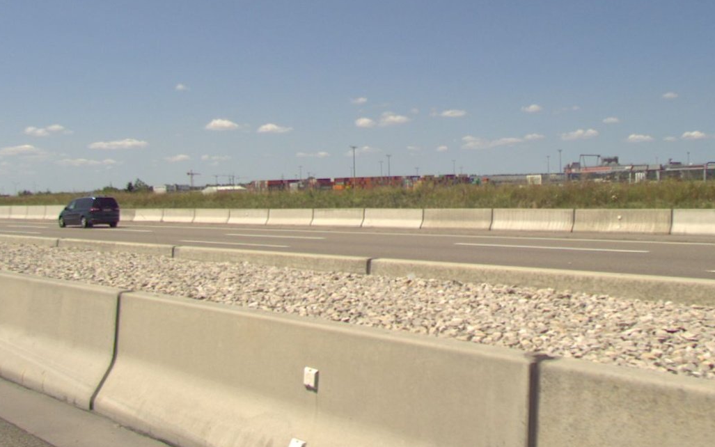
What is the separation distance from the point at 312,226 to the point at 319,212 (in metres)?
0.81

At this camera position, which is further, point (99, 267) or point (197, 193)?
point (197, 193)

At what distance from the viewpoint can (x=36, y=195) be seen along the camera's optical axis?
225 feet

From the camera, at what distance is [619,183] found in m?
27.9

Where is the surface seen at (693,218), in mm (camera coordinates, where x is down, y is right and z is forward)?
(-167, 10852, 21837)

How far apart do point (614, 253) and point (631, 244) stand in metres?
3.30

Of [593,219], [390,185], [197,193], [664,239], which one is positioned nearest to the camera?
[664,239]

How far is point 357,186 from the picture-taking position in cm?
3761

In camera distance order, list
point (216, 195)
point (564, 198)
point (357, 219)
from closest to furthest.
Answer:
point (564, 198), point (357, 219), point (216, 195)

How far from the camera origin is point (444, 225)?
28752mm

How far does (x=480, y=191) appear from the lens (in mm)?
31944

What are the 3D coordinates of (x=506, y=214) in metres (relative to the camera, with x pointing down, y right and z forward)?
(-0.35, 5.83, 26.75)

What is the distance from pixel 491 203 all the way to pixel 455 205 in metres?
1.99

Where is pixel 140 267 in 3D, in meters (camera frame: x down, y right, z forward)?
(0.43, -2.22, 7.35)

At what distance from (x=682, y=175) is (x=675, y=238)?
489cm

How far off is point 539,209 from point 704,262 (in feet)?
49.3

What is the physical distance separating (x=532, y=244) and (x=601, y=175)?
8915 mm

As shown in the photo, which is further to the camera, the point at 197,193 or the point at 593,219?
the point at 197,193

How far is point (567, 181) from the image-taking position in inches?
1149

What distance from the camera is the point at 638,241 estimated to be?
21294 millimetres

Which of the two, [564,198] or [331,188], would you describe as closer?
[564,198]

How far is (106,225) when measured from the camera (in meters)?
37.2

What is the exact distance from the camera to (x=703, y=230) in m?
21.5
